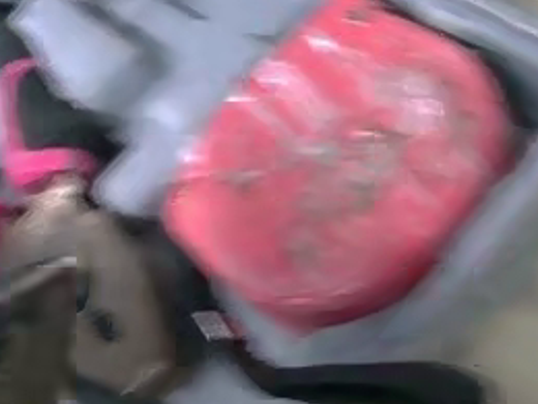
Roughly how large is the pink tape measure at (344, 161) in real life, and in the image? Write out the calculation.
Actual size ≈ 5.5 cm
Endpoints: (239, 298), (442, 36)
Size in pixels = √((442 − 239)² + (298 − 36)²) = 331 px
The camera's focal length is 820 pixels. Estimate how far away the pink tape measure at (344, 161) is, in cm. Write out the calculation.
Depth = focal length × actual size ÷ size in pixels = 820 × 5.5 ÷ 331 = 13.6 cm
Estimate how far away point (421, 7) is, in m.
0.14
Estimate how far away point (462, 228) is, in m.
0.12
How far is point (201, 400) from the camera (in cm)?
13.6
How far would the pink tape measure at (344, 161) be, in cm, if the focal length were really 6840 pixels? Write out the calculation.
Depth = focal length × actual size ÷ size in pixels = 6840 × 5.5 ÷ 331 = 113.7 cm
